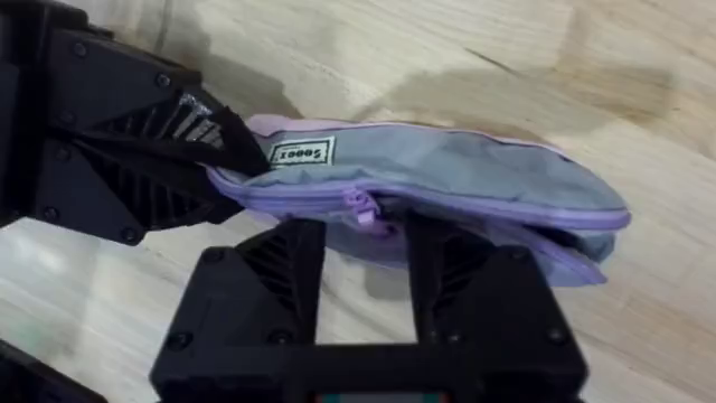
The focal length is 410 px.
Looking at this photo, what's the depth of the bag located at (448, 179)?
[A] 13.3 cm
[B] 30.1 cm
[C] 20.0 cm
C

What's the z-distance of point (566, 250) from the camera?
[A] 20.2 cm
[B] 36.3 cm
A

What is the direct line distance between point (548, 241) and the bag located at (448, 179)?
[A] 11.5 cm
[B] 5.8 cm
B

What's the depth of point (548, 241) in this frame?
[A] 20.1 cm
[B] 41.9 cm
A

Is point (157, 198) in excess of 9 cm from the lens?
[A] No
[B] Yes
B

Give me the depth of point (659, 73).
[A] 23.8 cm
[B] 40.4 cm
A

